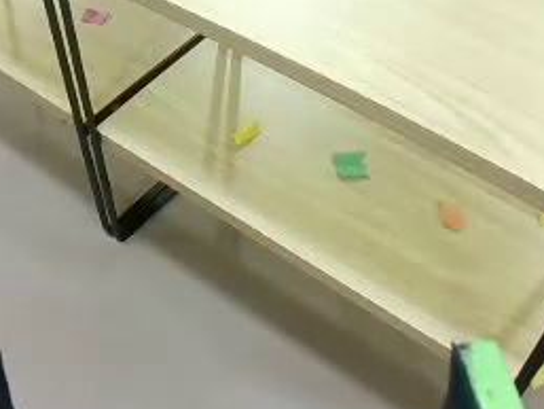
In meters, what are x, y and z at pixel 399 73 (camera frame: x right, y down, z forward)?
(0.072, -0.073, 0.419)

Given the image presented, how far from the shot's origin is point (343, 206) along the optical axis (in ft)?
1.924

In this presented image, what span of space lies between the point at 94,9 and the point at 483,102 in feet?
1.521

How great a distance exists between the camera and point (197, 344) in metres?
0.688

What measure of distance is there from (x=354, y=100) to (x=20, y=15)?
451mm

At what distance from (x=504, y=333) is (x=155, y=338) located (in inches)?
12.71

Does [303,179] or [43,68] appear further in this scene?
[43,68]

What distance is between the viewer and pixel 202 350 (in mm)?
684

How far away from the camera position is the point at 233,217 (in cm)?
58.1

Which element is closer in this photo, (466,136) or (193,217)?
(466,136)

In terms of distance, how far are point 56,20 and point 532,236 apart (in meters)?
0.397

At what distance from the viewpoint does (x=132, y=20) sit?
0.725m

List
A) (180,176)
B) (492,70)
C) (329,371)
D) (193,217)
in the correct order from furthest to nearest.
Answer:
(193,217), (329,371), (180,176), (492,70)

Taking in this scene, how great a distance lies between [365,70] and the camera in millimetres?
419

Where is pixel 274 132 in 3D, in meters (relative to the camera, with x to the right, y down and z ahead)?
(0.002, -0.060, 0.635)

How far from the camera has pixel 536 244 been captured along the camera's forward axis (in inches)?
22.24

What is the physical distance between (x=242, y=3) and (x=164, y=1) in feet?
0.162

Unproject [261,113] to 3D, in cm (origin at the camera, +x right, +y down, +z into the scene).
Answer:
(-0.9, -7.8, 65.0)

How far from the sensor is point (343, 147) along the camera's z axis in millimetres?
624

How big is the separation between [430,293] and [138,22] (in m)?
0.388

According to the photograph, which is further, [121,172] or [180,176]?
[121,172]

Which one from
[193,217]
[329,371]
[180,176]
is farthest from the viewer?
[193,217]

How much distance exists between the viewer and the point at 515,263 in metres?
0.554
